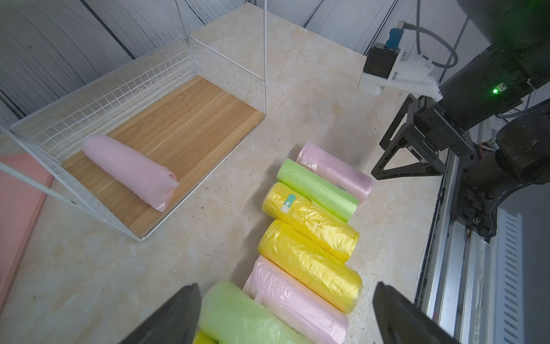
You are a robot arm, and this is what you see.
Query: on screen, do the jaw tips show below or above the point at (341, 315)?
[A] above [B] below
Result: [A] above
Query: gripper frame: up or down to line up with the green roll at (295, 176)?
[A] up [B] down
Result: [B] down
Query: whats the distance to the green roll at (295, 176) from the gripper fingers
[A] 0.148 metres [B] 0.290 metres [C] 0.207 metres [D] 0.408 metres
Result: [C] 0.207 metres
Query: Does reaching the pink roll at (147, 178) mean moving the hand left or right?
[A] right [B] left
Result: [B] left
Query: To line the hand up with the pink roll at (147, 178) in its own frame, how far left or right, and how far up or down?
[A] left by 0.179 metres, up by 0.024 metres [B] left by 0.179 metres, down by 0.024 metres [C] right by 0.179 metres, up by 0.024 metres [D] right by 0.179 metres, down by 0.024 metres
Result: [B] left by 0.179 metres, down by 0.024 metres
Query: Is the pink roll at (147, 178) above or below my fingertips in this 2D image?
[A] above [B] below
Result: [A] above
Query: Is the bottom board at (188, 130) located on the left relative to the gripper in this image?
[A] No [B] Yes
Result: [B] Yes
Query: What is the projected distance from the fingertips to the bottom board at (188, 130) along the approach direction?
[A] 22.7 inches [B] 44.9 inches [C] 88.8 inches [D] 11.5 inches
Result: [D] 11.5 inches
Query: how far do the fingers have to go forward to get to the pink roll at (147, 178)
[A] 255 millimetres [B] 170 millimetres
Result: [B] 170 millimetres
